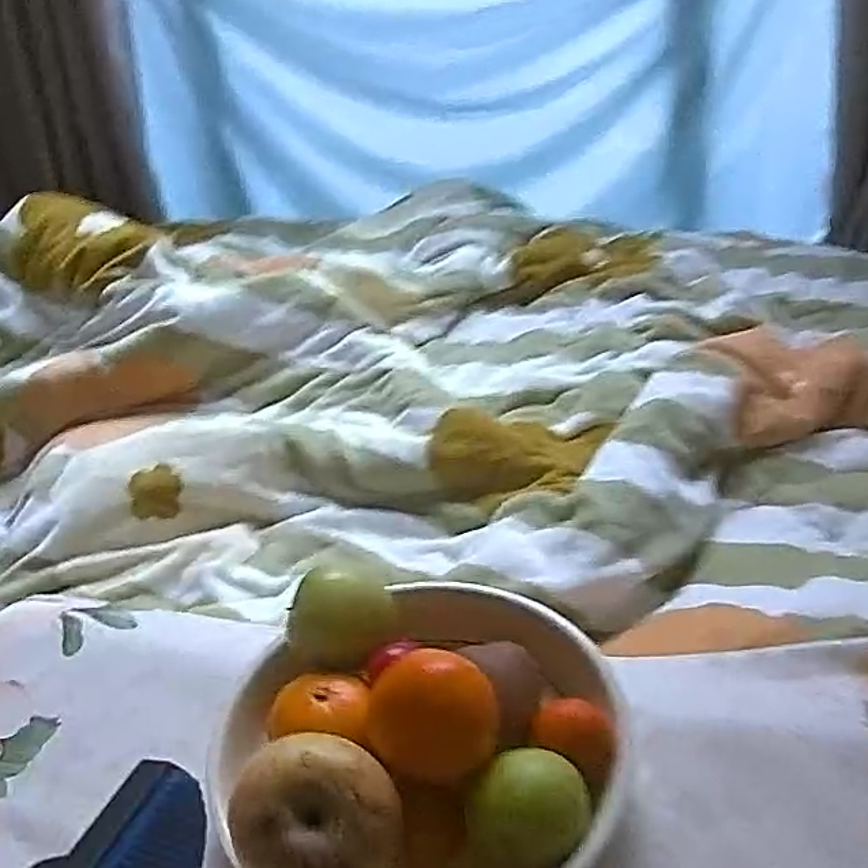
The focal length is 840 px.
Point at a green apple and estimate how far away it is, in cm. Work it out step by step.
Location: (526, 807)
Edge pixels: (481, 779), (579, 844)
Span in pixels = sqrt((579 - 481)^2 + (844 - 779)^2) = 118 px
True span: about 4.9 cm
Depth = focal length * true span / span in pixels = 840 * 4.9 / 118 = 34.9 cm
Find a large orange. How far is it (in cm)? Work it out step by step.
Location: (435, 709)
Edge pixels: (427, 783), (439, 649)
Span in pixels = sqrt((439 - 427)^2 + (783 - 649)^2) = 135 px
True span: about 5.7 cm
Depth = focal length * true span / span in pixels = 840 * 5.7 / 135 = 35.5 cm
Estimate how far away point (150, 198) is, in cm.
140.5
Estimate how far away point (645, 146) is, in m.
1.40
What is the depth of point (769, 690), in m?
0.43
